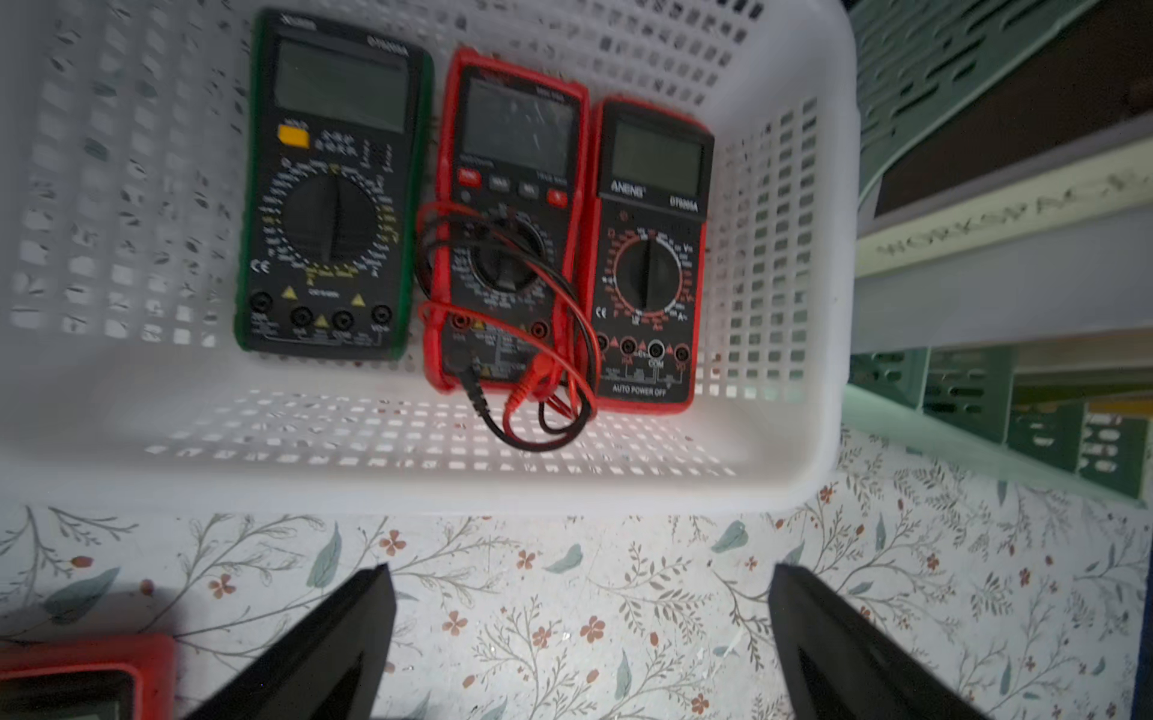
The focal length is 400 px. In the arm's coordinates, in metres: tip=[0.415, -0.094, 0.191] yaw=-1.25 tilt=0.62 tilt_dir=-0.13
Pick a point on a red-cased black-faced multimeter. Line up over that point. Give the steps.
Red-cased black-faced multimeter: pixel (514, 123)
Going straight down, the gripper lands at: (525, 508)
Offset right in the picture ≈ 0.001 m
Offset up in the picture ≈ 0.178 m
Picture right, in the arm's axes = (cos(yaw), sin(yaw)) = (cos(-1.25), sin(-1.25)) = (0.315, -0.949)
Picture up, in the arm's axes = (-sin(yaw), cos(yaw)) = (0.949, 0.315)
Move = offset right × picture right + offset up × picture up = 0.001 × (0.315, -0.949) + 0.178 × (0.949, 0.315) = (0.169, 0.055) m
New position = tip + move = (0.415, -0.094) + (0.169, 0.055) = (0.584, -0.039) m
Length of the move = √(0.169² + 0.055²) = 0.178 m
Lined up before moving (within 0.02 m)? 0.178 ≥ 0.02, so no
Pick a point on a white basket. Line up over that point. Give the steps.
White basket: pixel (142, 413)
Going straight down, the gripper lands at: (525, 508)
Offset right in the picture ≈ -0.150 m
Offset up in the picture ≈ 0.036 m
Picture right, in the arm's axes = (cos(yaw), sin(yaw)) = (cos(-1.25), sin(-1.25)) = (0.315, -0.949)
Picture up, in the arm's axes = (-sin(yaw), cos(yaw)) = (0.949, 0.315)
Move = offset right × picture right + offset up × picture up = -0.150 × (0.315, -0.949) + 0.036 × (0.949, 0.315) = (-0.013, 0.154) m
New position = tip + move = (0.415, -0.094) + (-0.013, 0.154) = (0.402, 0.060) m
Length of the move = √((-0.013)² + 0.154²) = 0.155 m
Lined up before moving (within 0.02 m)? 0.155 ≥ 0.02, so no
